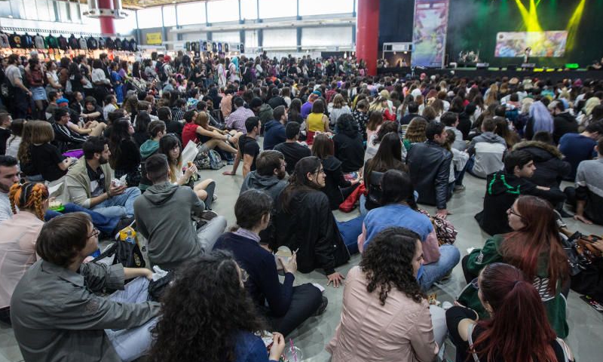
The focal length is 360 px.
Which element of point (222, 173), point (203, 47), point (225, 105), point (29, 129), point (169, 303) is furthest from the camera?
point (203, 47)

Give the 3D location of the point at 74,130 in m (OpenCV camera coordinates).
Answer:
(-3.79, -0.85, 5.86)

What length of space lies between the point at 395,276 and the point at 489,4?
20.5 metres

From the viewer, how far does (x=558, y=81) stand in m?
13.0

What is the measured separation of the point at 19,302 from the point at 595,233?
16.3 ft

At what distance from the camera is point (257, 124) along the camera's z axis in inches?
196

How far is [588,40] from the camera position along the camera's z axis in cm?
1691

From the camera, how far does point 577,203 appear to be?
422 centimetres

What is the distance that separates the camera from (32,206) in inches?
90.4

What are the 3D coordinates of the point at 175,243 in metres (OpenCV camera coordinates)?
(-0.94, 0.46, 2.66)

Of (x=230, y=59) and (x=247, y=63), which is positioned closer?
(x=247, y=63)

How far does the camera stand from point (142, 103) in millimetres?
6186

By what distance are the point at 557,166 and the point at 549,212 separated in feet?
7.44

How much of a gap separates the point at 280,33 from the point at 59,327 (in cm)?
2943

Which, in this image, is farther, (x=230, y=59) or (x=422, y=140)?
(x=230, y=59)

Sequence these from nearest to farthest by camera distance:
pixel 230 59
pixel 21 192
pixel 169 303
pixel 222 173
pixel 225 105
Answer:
pixel 169 303, pixel 21 192, pixel 222 173, pixel 225 105, pixel 230 59

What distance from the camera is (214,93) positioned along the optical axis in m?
9.86

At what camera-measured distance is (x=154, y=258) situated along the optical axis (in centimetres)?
270

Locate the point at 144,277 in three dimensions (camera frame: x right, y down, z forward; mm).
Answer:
(-1098, 673, 2505)

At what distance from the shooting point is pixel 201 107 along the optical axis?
6513mm

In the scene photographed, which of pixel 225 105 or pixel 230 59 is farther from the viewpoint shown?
pixel 230 59

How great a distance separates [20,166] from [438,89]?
818 cm

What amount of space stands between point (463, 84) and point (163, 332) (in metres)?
10.1
